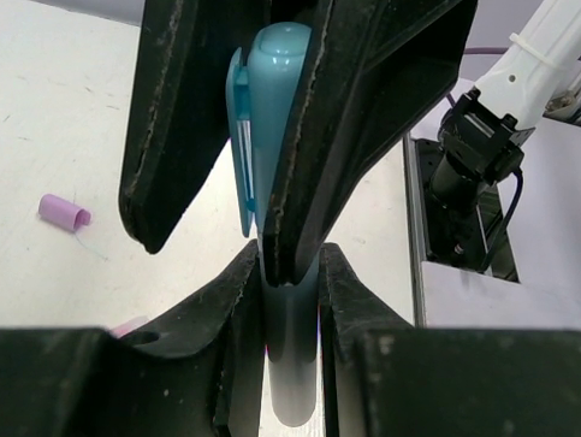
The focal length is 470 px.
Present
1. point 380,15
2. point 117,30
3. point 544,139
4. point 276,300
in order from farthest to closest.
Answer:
point 544,139 → point 117,30 → point 276,300 → point 380,15

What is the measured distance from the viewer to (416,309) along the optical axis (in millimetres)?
478

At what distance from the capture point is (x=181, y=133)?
3.02 inches

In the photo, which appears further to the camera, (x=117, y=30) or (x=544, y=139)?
(x=544, y=139)

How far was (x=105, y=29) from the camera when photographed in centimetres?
66.8

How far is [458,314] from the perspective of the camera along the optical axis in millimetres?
475

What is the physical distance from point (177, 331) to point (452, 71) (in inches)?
3.43

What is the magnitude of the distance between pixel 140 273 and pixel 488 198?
43.3 centimetres

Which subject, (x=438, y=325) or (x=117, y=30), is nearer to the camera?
(x=438, y=325)

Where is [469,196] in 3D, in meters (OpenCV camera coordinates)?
(0.208, -0.025, 0.537)

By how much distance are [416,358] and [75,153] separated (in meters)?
0.543

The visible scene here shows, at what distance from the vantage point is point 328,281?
10.8 centimetres

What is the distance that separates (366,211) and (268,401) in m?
0.453

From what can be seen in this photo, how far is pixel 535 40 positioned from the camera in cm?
40.5

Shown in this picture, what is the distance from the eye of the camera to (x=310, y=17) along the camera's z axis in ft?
0.400

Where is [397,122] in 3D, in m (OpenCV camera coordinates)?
(0.024, -0.021, 0.102)

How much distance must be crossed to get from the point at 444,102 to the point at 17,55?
0.592 m

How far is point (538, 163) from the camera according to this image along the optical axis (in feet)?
2.211

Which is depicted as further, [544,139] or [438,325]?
[544,139]

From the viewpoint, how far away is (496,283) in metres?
0.512

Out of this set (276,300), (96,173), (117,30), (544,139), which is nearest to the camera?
(276,300)

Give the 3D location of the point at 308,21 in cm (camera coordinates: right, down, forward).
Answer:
(0.5, -5.2, 12.3)
